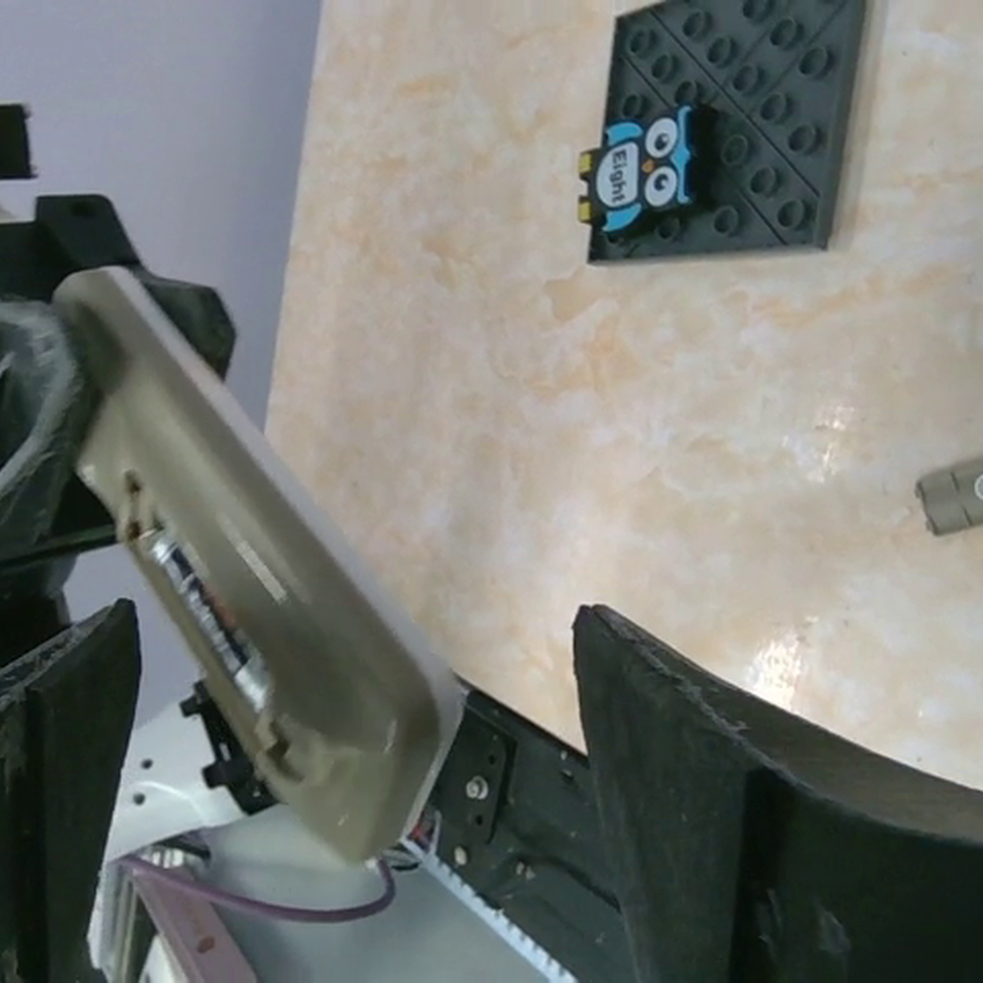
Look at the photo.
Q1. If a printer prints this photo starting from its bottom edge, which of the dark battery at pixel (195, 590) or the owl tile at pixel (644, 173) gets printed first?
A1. the dark battery

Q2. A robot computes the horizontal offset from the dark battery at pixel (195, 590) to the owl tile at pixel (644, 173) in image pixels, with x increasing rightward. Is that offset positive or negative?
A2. positive

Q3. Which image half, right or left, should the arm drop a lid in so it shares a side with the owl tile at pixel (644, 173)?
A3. right

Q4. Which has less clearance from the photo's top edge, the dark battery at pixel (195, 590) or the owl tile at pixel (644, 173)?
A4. the owl tile

